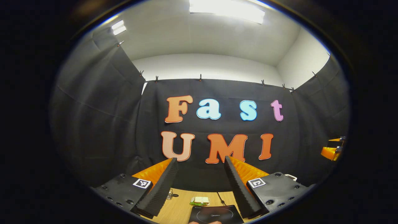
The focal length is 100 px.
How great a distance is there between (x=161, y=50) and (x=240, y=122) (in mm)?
2825

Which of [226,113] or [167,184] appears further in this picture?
[226,113]

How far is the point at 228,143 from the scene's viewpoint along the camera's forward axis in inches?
29.18

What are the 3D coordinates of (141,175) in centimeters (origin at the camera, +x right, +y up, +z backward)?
(-6.6, -8.1, -7.7)

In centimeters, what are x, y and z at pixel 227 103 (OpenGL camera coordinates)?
(26.5, 9.5, -87.8)

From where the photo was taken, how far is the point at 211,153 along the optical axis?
0.725 m

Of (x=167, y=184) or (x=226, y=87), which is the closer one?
(x=167, y=184)

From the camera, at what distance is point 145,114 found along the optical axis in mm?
893

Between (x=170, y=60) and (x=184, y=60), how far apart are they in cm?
40.9

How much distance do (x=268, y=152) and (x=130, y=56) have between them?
4.058 meters

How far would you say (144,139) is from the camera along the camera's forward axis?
80.4 centimetres

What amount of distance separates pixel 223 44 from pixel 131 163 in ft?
9.280

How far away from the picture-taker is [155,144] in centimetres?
81.0

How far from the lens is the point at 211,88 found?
96.2cm

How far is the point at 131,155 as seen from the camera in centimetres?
63.3

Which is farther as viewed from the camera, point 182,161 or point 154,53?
point 154,53

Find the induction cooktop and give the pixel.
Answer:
[215,215]

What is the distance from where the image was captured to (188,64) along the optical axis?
2.074m
